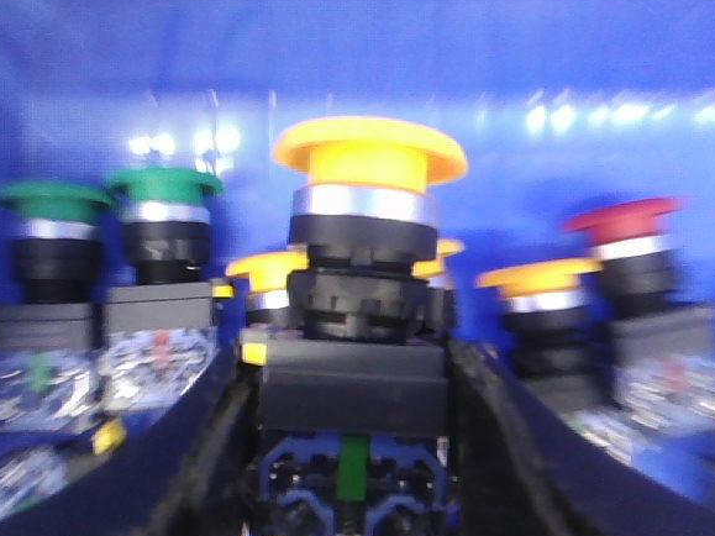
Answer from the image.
### Determine whether the surface at (x=406, y=377) or the surface at (x=168, y=269) is closer to the camera.
[A] the surface at (x=168, y=269) [B] the surface at (x=406, y=377)
[B] the surface at (x=406, y=377)

### Looking at this photo, what's the depth of the surface at (x=700, y=10)?
[A] 24 cm [B] 16 cm
[A] 24 cm

### closer one? the surface at (x=372, y=178) / the surface at (x=20, y=171)
[A] the surface at (x=372, y=178) [B] the surface at (x=20, y=171)
[A] the surface at (x=372, y=178)

### i need the depth for the surface at (x=515, y=127)
[A] 35 cm [B] 24 cm
[B] 24 cm

